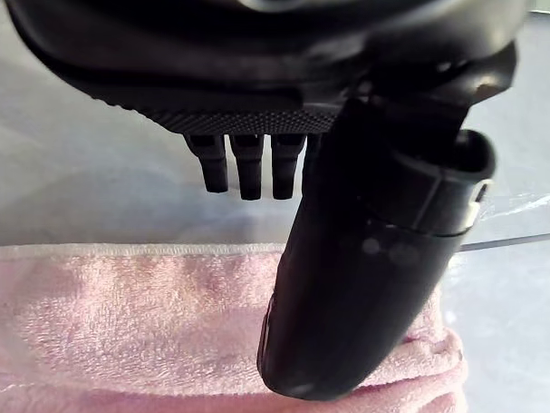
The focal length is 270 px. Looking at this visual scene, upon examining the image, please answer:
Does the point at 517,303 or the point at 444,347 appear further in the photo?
the point at 517,303

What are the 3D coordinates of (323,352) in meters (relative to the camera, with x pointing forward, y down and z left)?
(0.064, 0.035, -0.012)

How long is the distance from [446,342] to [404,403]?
46 millimetres

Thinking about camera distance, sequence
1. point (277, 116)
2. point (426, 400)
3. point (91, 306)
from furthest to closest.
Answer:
1. point (426, 400)
2. point (91, 306)
3. point (277, 116)

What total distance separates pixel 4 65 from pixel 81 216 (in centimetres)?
11.2

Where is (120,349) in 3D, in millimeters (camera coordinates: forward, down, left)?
(137, 71, 76)

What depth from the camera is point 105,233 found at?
199mm

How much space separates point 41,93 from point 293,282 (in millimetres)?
230

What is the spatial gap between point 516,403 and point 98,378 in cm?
35.1

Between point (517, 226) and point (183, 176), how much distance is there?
1.001ft

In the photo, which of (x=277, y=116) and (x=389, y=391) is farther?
(x=389, y=391)

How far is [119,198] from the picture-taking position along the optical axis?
20.3 cm

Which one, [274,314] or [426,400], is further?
[426,400]

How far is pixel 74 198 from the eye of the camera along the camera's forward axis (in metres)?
0.198

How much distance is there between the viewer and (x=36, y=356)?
130 millimetres

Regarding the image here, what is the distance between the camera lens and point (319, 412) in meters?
0.151

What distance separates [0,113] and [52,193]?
6.2cm

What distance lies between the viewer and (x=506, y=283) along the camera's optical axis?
0.246 meters

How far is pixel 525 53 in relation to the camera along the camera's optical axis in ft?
0.852

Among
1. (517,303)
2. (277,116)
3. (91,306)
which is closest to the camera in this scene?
(277,116)

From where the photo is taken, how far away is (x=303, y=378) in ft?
0.229

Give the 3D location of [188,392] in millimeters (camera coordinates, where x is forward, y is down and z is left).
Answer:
(140, 96, 44)

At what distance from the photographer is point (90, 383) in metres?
0.134
